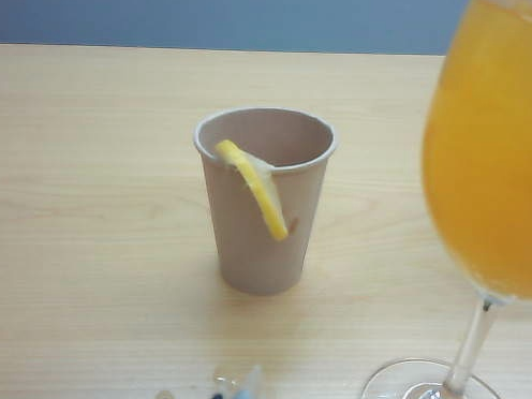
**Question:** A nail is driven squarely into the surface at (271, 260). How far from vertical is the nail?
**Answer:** 81 degrees

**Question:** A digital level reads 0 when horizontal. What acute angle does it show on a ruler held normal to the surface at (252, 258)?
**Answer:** 10 degrees

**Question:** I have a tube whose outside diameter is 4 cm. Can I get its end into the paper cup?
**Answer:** yes

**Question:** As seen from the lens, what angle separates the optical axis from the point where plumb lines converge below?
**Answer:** 56 degrees

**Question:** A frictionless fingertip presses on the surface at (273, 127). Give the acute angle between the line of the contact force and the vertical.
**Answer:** 78 degrees

